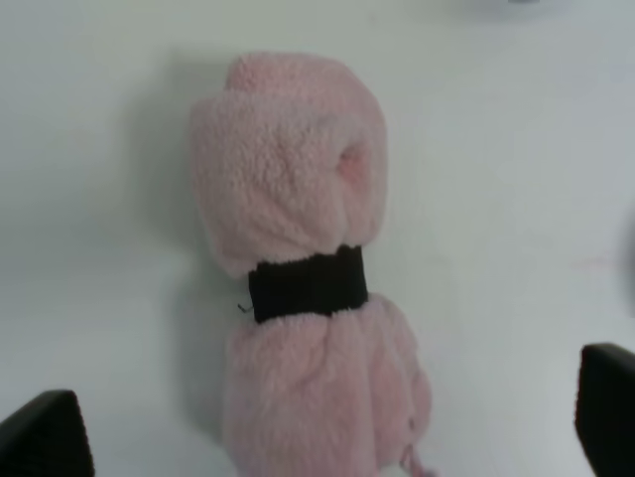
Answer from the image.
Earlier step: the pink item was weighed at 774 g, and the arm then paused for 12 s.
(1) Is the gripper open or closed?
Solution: The gripper is open.
(2) Order the surface at [121, 95] and the towel at pixel [288, 179] by distance to the camera: which is closest?
Solution: The towel at pixel [288, 179]
(3) Which is the more distant of the surface at [556, 357] and the surface at [366, 195]?
Solution: The surface at [556, 357]
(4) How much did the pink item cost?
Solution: I can't tell its price from the photo.
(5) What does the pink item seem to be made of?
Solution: Soft, fluffy fabric
(6) Please estimate how far the towel at pixel [288, 179] lies from the surface at [81, 259].
Solution: 0.135 meters
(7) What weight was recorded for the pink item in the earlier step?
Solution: The recorded weight was 774 g.
(8) Could you estimate how far the surface at [607, 155] is from the camera?
Solution: 0.319 meters
